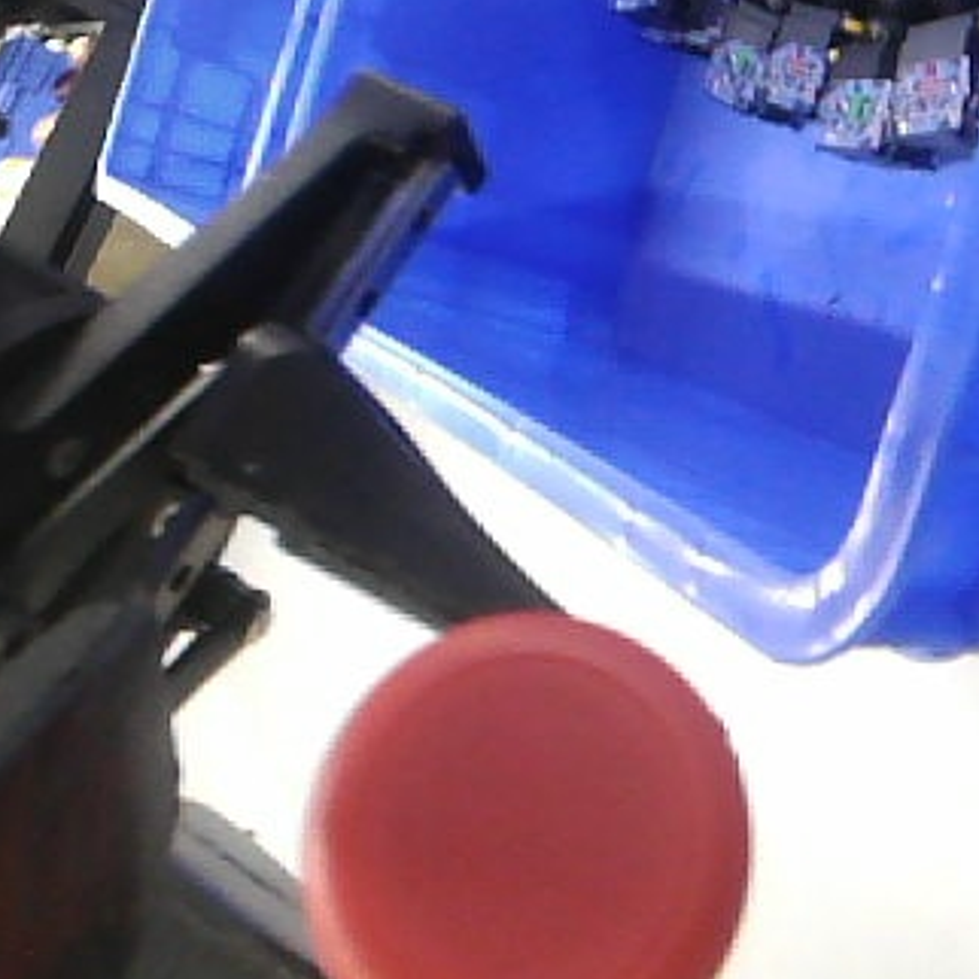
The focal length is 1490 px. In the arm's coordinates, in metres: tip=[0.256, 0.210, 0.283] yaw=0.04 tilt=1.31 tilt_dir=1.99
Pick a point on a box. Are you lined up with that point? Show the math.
Box: at (849, 396)
Spot straight below the gripper: (638, 695)
Offset right in the picture ≈ -0.182 m, ignoring height (the point only appears right of the landing spot because of the viewpoint)
Offset up in the picture ≈ 0.253 m
Picture right, in the arm's axes = (cos(yaw), sin(yaw)) = (cos(0.04), sin(0.04)) = (0.999, 0.040)
Picture up, in the arm's axes = (-sin(yaw), cos(yaw)) = (-0.040, 0.999)
Move = offset right × picture right + offset up × picture up = -0.182 × (0.999, 0.040) + 0.253 × (-0.040, 0.999) = (-0.192, 0.245) m
Target = tip + move = (0.256, 0.210) + (-0.192, 0.245) = (0.064, 0.455) m
Length of the move = √((-0.192)² + 0.245²) = 0.311 m
Lined up (within 0.02 m)? 0.311 ≥ 0.02, so no
